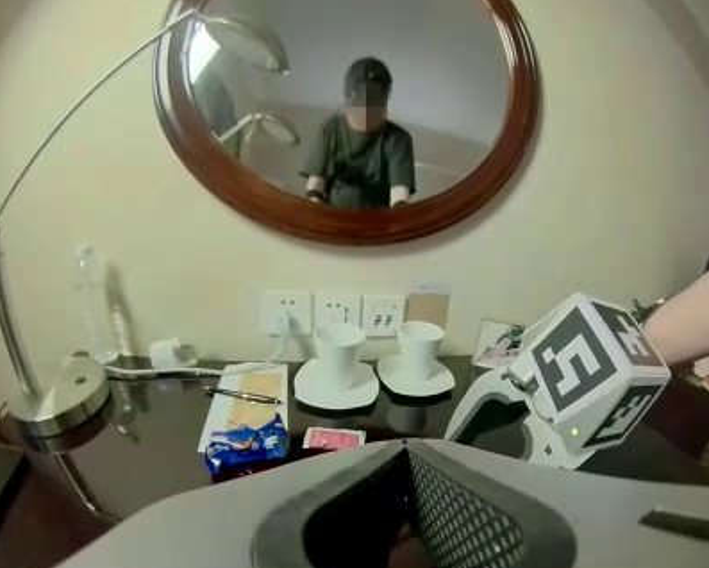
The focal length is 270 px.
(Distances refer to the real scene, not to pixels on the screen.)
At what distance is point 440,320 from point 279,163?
45.4 centimetres

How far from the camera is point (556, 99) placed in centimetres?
50.1

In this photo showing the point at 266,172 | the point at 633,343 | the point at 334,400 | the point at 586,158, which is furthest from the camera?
the point at 586,158

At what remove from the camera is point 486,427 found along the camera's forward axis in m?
0.224

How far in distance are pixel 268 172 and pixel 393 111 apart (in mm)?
256

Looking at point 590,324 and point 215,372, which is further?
point 215,372

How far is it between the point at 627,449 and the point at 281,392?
58.6 cm

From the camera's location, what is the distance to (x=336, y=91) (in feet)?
1.465

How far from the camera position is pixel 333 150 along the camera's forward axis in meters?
0.468

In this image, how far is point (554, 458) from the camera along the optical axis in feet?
0.457

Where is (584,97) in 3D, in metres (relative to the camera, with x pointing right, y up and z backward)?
(0.609, 0.545, -0.505)

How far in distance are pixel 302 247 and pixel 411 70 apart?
408 millimetres

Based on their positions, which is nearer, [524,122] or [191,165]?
[191,165]

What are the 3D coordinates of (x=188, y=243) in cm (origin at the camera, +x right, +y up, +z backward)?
(-30.5, 7.5, -47.2)

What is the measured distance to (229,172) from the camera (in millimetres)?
443

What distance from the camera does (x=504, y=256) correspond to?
0.569 m

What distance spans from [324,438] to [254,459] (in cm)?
9.3

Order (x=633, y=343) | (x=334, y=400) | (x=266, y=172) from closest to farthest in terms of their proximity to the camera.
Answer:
(x=633, y=343), (x=334, y=400), (x=266, y=172)

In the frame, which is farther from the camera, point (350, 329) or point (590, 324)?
point (350, 329)

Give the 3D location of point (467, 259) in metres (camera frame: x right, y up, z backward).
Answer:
(0.245, 0.056, -0.559)

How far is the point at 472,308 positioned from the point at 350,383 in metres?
0.337

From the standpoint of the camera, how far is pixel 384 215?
0.492 meters

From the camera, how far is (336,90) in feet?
1.460
